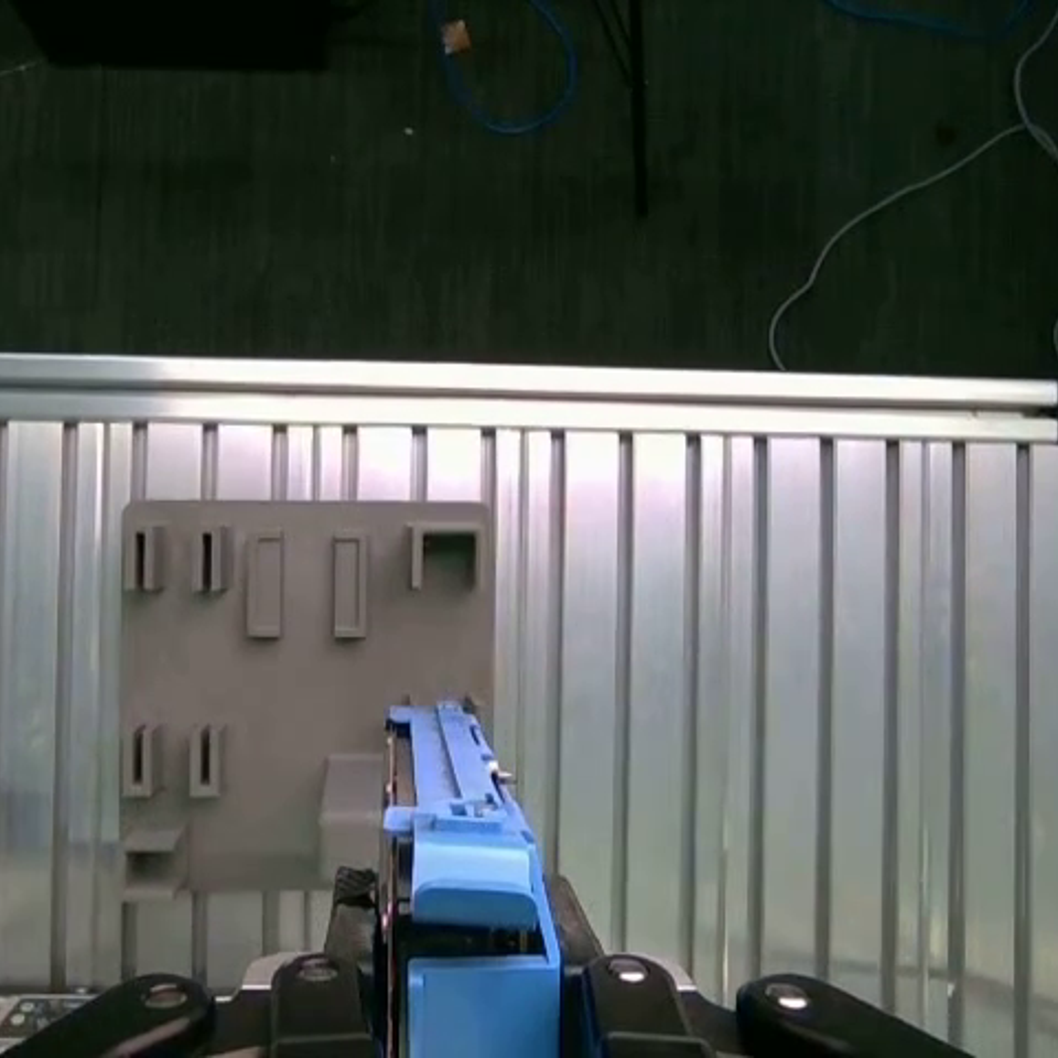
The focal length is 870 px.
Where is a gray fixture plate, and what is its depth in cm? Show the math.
Location: (303, 664)
Edge pixels: (306, 501), (306, 889)
Apparent size = 889 - 501 = 388 px
True size ≈ 21.6 cm
Depth = focal length × true size / apparent size = 870 × 21.6 / 388 = 48.4 cm
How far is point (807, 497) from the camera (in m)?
0.509
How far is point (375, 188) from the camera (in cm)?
133.4
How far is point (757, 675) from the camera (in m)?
0.505
